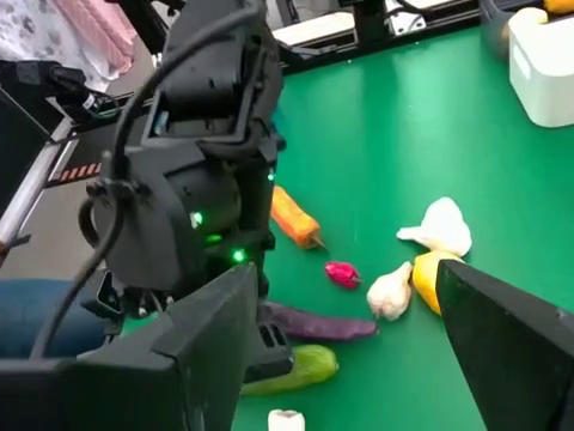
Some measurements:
In the tool frame, the cucumber near (315, 366) is offset from the fingertips by 0 inches to the left, 8 inches down and 7 inches forward.
The forward offset of the lemon near (427, 261) from the gripper's fingertips along the gripper's pointing direction is 9 inches.
The gap from the gripper tips to the carrot near (299, 226) is around 14 inches.
To grasp the lemon near (427, 261), the jaws have to slide right.
